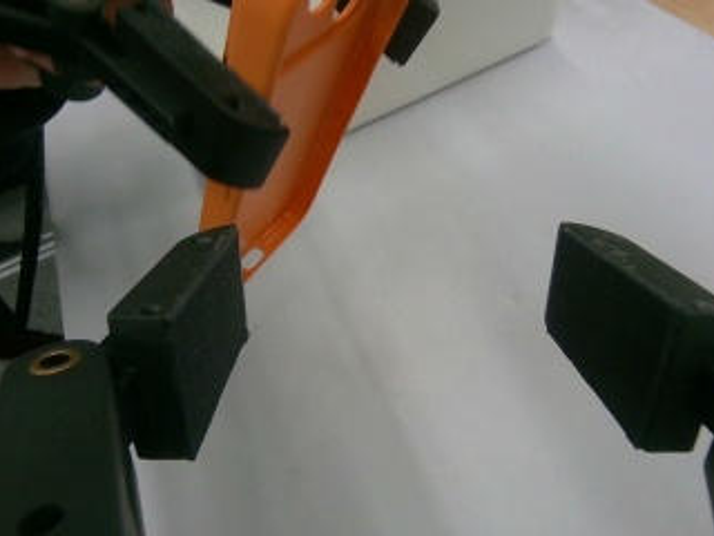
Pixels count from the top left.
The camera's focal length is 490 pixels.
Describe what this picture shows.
Two open black gripper jaws sit over a white surface, while another black gripper at the upper left holds an orange case-like object with cutouts in front of a white box-like object.
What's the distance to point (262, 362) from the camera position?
0.27 meters
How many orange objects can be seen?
One
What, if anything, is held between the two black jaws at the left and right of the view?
Nothing is held between those two jaws, which are open.
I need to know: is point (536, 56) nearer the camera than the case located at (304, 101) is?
Nope
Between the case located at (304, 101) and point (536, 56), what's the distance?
0.28 meters
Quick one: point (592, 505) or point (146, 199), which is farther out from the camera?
Point (146, 199)
